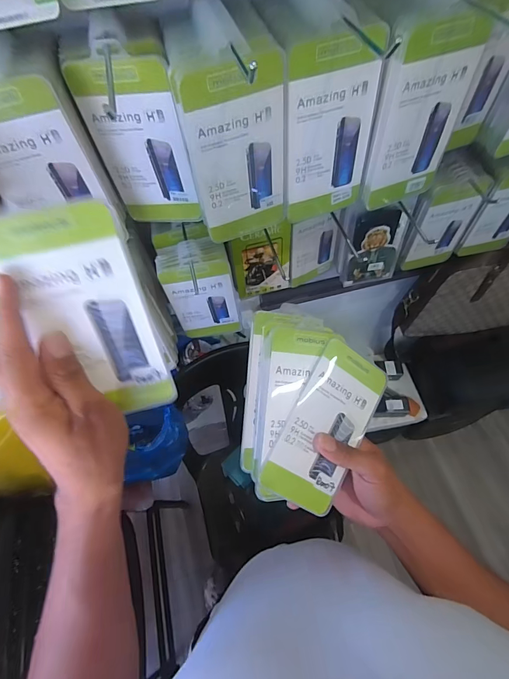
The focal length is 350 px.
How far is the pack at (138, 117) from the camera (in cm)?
34.9
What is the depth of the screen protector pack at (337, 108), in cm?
34.0
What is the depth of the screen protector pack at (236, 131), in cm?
32.9
